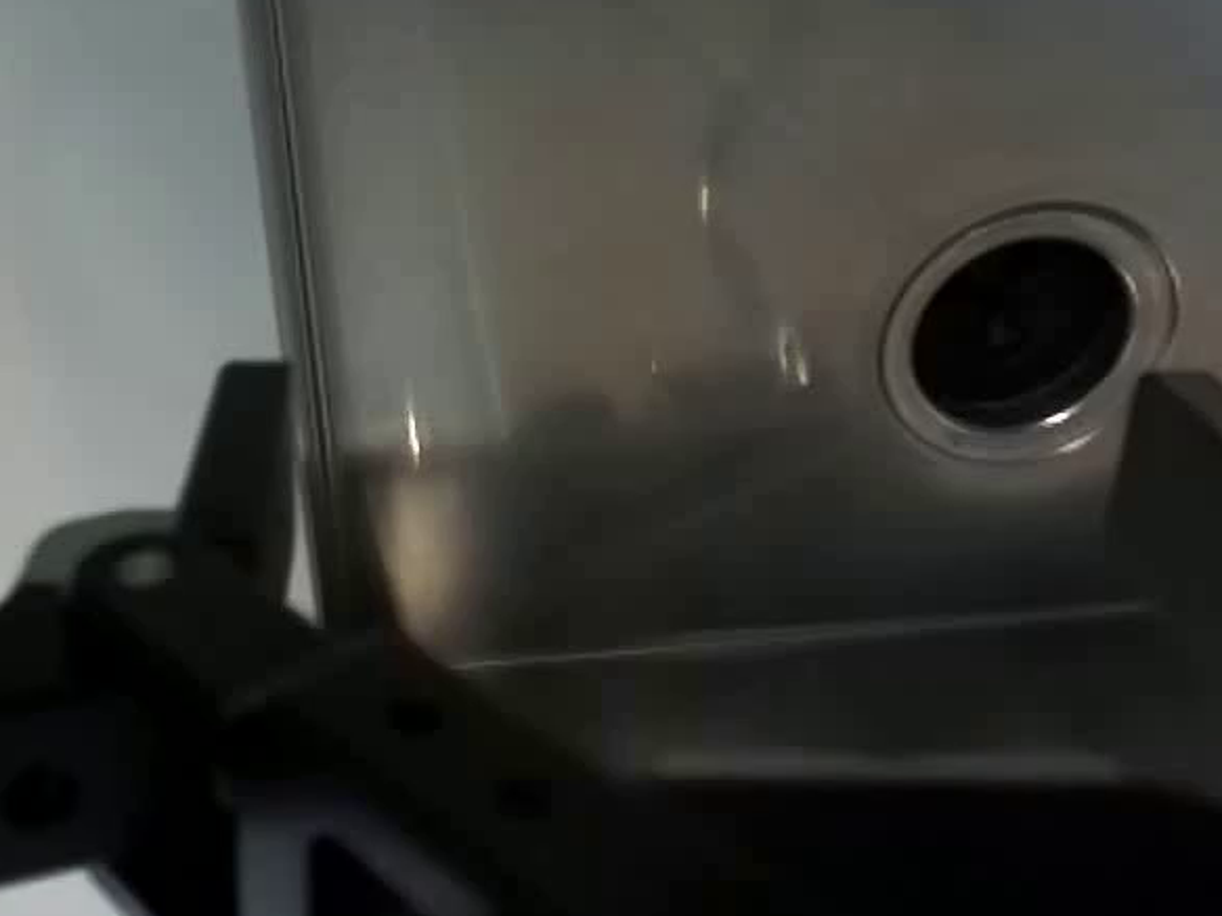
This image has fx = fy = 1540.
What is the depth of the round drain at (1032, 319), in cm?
60.4
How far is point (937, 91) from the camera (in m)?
0.561
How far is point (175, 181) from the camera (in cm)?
37.2
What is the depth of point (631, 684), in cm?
66.2
